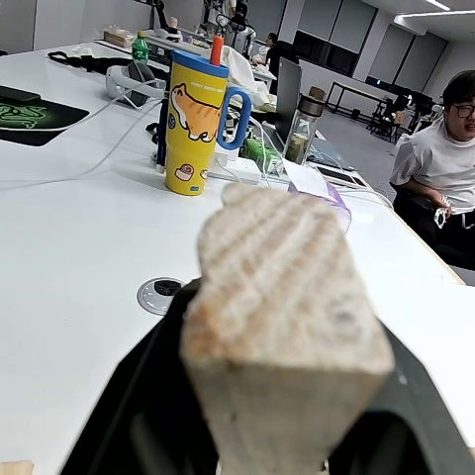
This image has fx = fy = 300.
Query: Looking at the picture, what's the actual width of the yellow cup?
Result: About 0.129 m.
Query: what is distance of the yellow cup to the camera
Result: About 0.432 m.
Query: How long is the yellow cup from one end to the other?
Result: About 0.196 m.
